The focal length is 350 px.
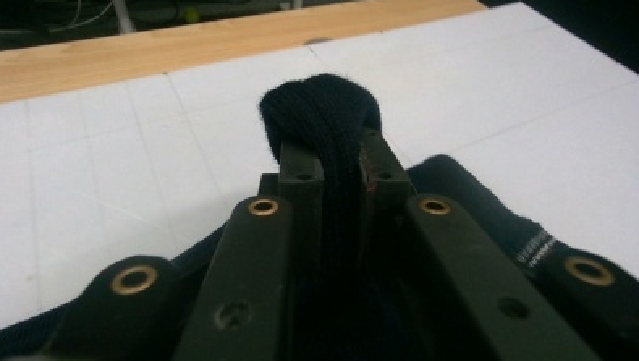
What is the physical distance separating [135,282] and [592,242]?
0.819ft

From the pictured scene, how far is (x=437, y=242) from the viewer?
65 mm

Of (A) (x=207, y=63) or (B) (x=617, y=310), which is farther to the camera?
(A) (x=207, y=63)

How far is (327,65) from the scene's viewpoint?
292mm

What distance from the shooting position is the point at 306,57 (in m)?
0.297

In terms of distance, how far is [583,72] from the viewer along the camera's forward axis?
0.334 meters

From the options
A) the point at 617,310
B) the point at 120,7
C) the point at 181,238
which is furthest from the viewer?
the point at 120,7

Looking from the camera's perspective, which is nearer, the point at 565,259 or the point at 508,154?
the point at 565,259

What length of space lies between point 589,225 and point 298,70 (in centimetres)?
22.8

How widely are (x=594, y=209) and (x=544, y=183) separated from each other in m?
0.033

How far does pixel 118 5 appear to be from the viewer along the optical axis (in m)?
1.286

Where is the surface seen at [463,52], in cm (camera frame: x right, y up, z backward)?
(13.5, 12.0, -33.1)

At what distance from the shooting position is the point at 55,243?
0.554ft

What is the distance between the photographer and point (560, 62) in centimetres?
34.0

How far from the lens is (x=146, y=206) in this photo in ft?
0.618

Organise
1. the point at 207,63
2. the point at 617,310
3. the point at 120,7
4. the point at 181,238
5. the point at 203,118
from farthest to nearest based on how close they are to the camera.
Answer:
1. the point at 120,7
2. the point at 207,63
3. the point at 203,118
4. the point at 181,238
5. the point at 617,310

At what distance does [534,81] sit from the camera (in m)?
0.315

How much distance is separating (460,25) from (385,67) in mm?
127

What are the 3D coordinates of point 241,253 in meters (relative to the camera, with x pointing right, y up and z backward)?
(-0.014, -0.013, -0.062)

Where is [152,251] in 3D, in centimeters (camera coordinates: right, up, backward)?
(-8.3, -3.6, -17.3)

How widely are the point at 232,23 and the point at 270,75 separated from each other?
118 millimetres

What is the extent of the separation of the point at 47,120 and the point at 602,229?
356mm
